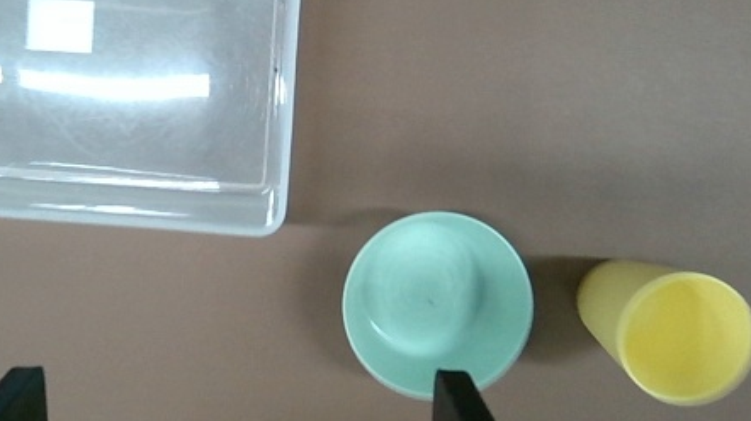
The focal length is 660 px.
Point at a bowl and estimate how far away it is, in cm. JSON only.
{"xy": [435, 306], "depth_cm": 45.9}
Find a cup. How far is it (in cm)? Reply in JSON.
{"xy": [675, 333], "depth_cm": 41.6}
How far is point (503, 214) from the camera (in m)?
0.457
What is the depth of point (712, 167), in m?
0.451
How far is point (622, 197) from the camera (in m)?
0.454
